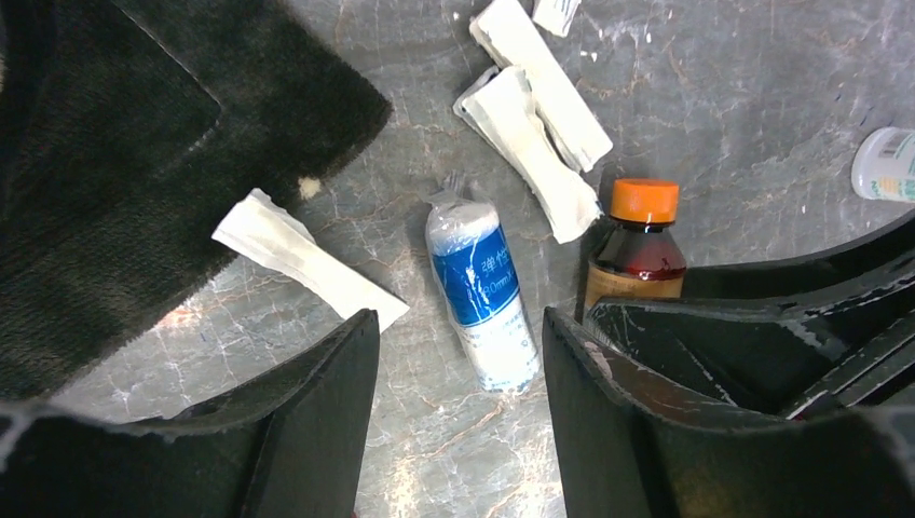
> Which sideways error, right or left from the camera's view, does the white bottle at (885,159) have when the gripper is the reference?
right
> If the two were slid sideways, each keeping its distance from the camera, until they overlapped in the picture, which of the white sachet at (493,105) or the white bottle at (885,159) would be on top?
the white sachet
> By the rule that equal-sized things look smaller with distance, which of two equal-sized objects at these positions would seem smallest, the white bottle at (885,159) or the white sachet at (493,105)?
the white bottle
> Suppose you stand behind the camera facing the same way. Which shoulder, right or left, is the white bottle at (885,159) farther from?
left
